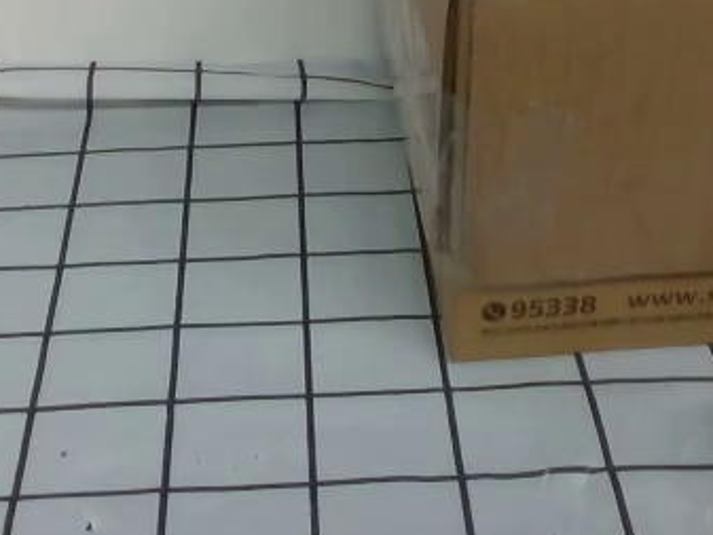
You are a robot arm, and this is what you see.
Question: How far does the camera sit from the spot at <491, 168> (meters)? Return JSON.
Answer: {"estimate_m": 0.400}

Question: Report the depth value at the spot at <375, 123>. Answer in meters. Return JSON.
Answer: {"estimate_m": 0.588}

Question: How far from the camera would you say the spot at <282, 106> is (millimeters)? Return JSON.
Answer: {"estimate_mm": 599}

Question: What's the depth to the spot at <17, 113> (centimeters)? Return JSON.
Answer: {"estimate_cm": 59.7}

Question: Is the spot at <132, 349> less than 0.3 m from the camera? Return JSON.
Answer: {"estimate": false}

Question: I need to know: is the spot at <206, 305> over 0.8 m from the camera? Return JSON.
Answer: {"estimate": false}

